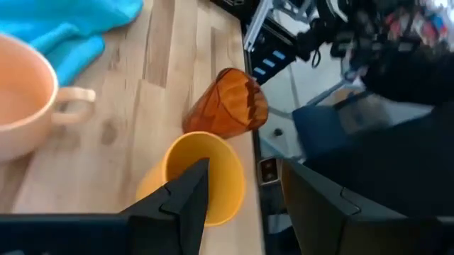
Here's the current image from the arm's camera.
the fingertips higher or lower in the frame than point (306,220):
Higher.
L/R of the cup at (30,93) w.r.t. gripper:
Left.
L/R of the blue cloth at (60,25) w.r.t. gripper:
Left.
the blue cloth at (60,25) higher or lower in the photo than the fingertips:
Higher.
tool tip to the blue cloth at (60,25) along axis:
22.2 cm.
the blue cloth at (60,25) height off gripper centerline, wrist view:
8.1 cm up.
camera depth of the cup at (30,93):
23.1 cm.
